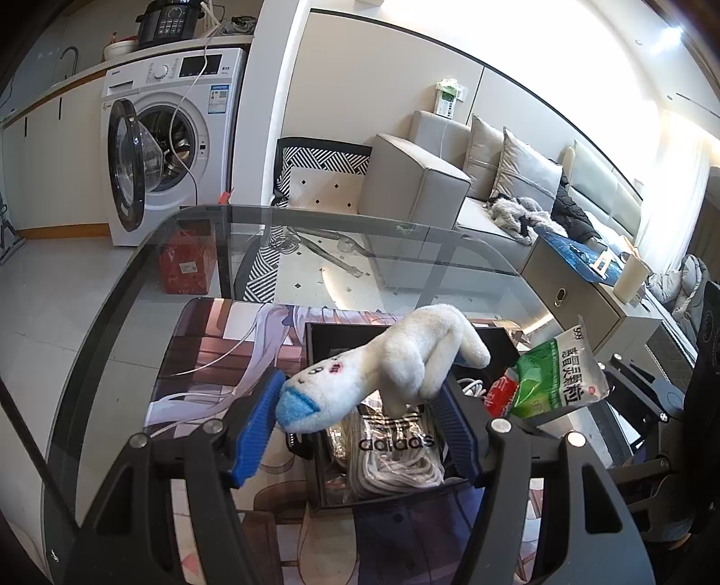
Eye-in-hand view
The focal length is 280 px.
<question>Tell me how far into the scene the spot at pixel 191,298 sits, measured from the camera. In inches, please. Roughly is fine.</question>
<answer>11</answer>
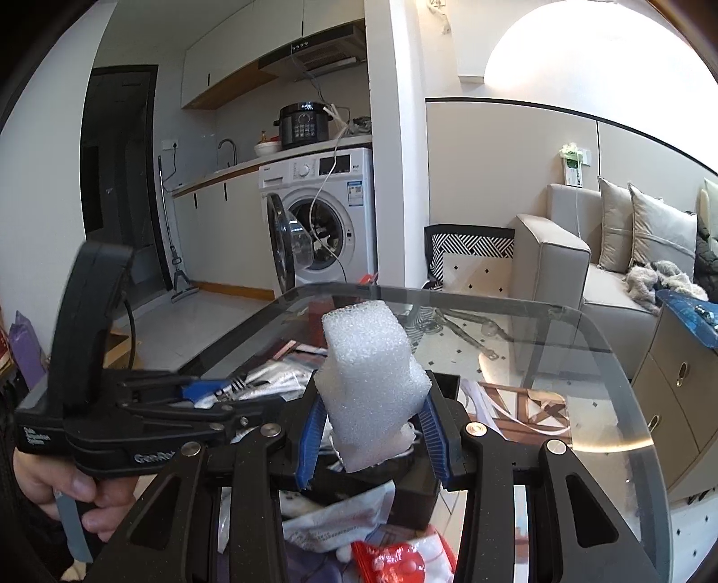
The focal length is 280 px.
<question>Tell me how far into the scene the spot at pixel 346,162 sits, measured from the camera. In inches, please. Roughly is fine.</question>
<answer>41</answer>
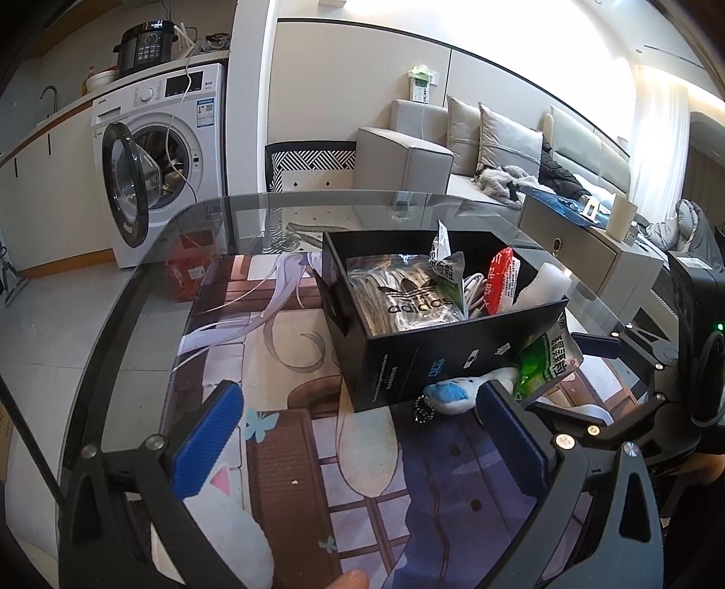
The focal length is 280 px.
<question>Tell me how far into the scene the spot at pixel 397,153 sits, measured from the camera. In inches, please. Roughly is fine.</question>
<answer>36</answer>
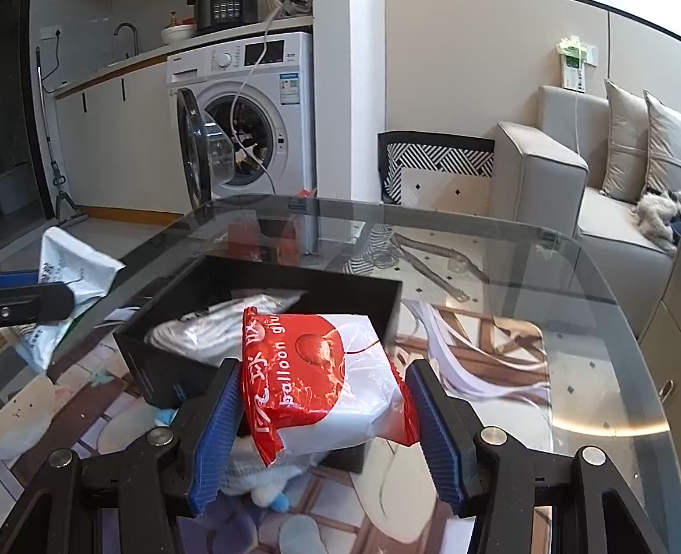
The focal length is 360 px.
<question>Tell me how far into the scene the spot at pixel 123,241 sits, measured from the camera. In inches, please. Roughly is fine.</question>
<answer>62</answer>
